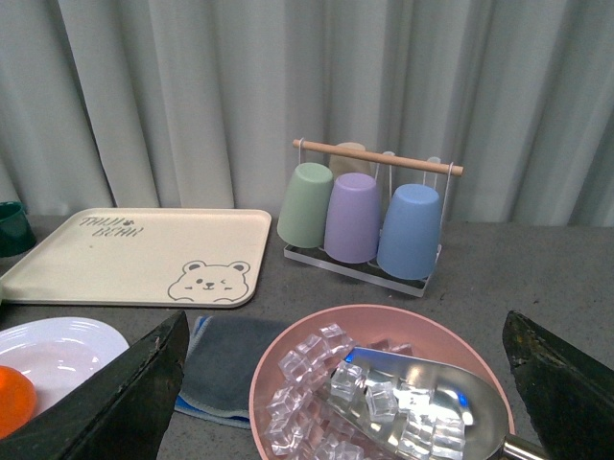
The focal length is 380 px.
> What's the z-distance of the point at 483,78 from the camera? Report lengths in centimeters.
65.0 centimeters
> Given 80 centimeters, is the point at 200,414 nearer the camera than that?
yes
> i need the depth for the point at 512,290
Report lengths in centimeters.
55.7 centimeters
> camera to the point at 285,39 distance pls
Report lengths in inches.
22.5 inches
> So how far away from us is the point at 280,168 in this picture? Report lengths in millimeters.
696 millimeters
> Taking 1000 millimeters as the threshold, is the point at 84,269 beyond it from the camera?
no
